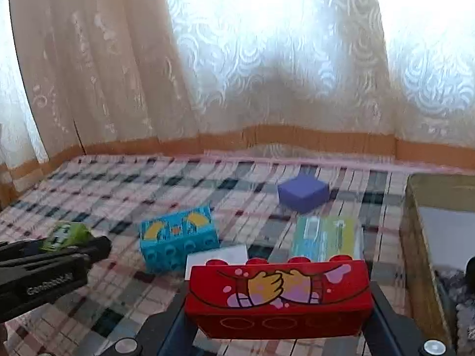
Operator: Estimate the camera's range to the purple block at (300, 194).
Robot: The camera is 28.7 centimeters from the purple block at (300, 194).
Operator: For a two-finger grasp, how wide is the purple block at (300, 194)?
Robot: About 4.9 centimeters, judging by the image.
